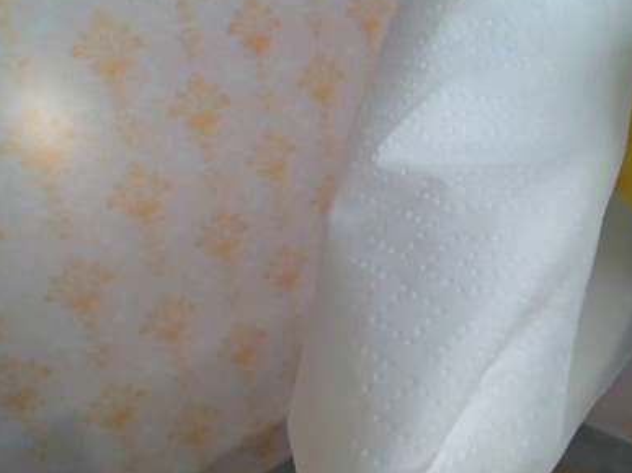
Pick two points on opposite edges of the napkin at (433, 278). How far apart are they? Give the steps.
Physical size ≈ 3.3 cm
Edge pixels: (322, 256), (582, 308)
Apparent size = √((582 - 322)² + (308 - 256)²) = 265 px
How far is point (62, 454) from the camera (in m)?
0.572
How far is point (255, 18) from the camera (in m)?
0.582
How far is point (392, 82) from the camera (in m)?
0.082
